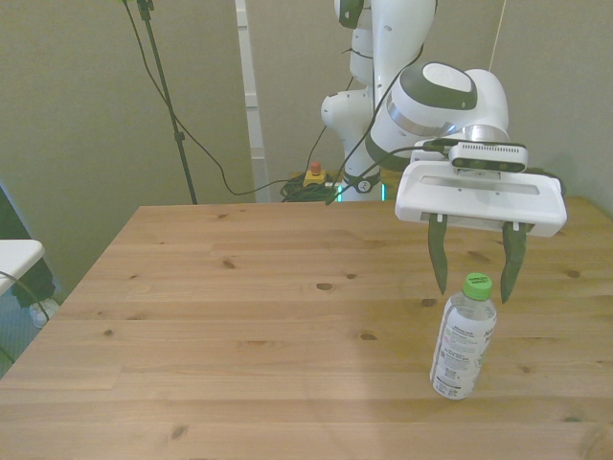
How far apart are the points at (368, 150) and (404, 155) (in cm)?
6.6
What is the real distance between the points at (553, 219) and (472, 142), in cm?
13.2
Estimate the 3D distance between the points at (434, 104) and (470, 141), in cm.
6.7
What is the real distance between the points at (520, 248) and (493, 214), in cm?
5.0
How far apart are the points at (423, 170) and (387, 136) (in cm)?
9.6
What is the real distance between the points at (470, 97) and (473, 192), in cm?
12.9
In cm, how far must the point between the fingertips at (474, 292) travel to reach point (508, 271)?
4.3
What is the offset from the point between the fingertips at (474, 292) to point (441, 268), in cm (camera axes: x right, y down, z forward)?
-3.5, -2.6, 0.8
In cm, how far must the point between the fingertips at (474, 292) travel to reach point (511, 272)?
4.6
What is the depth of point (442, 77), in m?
0.49
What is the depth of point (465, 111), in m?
0.49
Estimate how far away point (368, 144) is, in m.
0.61
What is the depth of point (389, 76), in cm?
65.1
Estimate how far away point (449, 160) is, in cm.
48.6
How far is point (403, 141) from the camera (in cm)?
54.5
